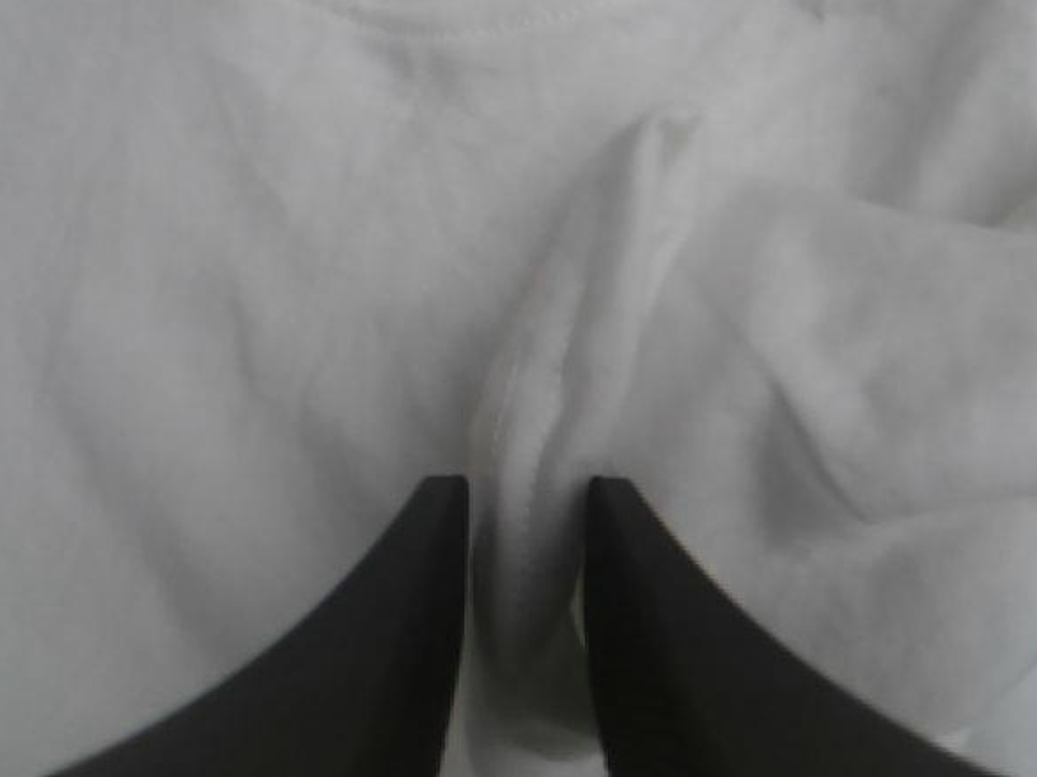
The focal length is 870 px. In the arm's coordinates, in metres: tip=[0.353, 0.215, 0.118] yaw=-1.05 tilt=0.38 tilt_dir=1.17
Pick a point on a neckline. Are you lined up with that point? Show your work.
Neckline: pixel (452, 18)
Spot straight below the gripper: (525, 540)
Offset right in the image ≈ -0.020 m
Offset up in the image ≈ 0.080 m
Image right, in the arm's axes = (cos(yaw), sin(yaw)) = (cos(-1.05), sin(-1.05)) = (0.498, -0.867)
Image up, in the arm's axes = (-sin(yaw), cos(yaw)) = (0.867, 0.498)
Move = offset right × image right + offset up × image up = -0.020 × (0.498, -0.867) + 0.080 × (0.867, 0.498) = (0.059, 0.057) m
Goal = tip + move = (0.353, 0.215) + (0.059, 0.057) = (0.412, 0.272) m
Distance to move = √(0.059² + 0.057²) = 0.082 m
Lined up (within 0.02 m)? 0.082 ≥ 0.02, so no
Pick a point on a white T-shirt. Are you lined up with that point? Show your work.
White T-shirt: pixel (337, 213)
Spot straight below the gripper: (525, 540)
Offset right in the image ≈ -0.041 m
Offset up in the image ≈ 0.047 m
Image right, in the arm's axes = (cos(yaw), sin(yaw)) = (cos(-1.05), sin(-1.05)) = (0.498, -0.867)
Image up, in the arm's axes = (-sin(yaw), cos(yaw)) = (0.867, 0.498)
Move = offset right × image right + offset up × image up = -0.041 × (0.498, -0.867) + 0.047 × (0.867, 0.498) = (0.020, 0.059) m
Goal = tip + move = (0.353, 0.215) + (0.020, 0.059) = (0.373, 0.274) m
Distance to move = √(0.020² + 0.059²) = 0.062 m
Lined up (within 0.02 m)? 0.062 ≥ 0.02, so no
